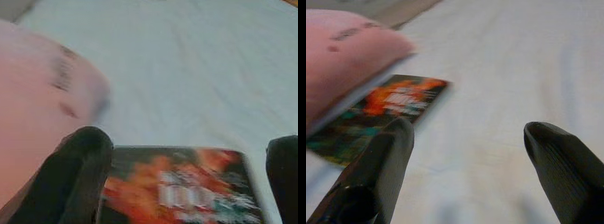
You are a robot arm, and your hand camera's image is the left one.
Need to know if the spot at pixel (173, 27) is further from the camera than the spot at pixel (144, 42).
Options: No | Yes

Yes

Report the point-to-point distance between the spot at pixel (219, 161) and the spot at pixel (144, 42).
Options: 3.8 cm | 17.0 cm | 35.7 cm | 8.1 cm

35.7 cm

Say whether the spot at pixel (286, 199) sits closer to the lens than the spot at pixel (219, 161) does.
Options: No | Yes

Yes

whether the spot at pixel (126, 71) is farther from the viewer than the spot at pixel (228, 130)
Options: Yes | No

Yes

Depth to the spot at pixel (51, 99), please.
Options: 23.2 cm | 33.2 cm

23.2 cm

